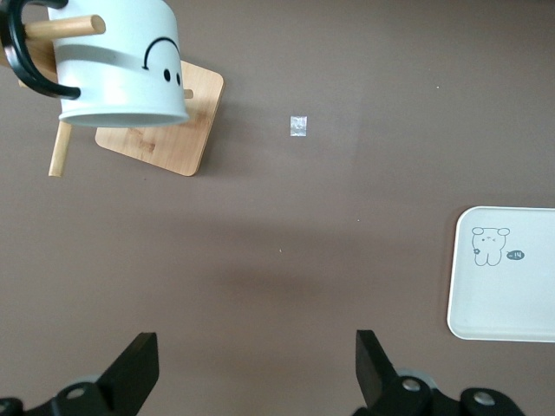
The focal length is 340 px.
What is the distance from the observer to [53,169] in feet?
0.909

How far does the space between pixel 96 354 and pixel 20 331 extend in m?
0.131

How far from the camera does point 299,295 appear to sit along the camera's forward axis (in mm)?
542

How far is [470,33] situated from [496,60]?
5.6 centimetres

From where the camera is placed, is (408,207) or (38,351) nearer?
(408,207)

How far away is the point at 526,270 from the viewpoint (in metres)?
0.534

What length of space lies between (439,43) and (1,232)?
29.07 inches

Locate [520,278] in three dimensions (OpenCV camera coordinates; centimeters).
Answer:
(38.7, 10.7, 53.5)

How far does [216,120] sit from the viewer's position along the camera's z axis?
0.508 m

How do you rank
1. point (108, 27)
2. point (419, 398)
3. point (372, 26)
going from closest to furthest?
point (419, 398) < point (108, 27) < point (372, 26)

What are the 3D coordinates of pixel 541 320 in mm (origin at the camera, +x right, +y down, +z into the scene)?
(427, 177, 544)

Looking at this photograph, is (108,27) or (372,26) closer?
(108,27)

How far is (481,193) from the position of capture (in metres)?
0.519

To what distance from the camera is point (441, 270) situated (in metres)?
0.535

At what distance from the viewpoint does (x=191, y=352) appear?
0.556 metres

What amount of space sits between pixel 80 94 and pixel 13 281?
0.488 meters

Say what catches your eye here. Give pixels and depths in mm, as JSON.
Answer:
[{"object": "brown table", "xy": [286, 260], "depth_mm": 535}]

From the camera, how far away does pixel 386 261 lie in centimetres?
53.4
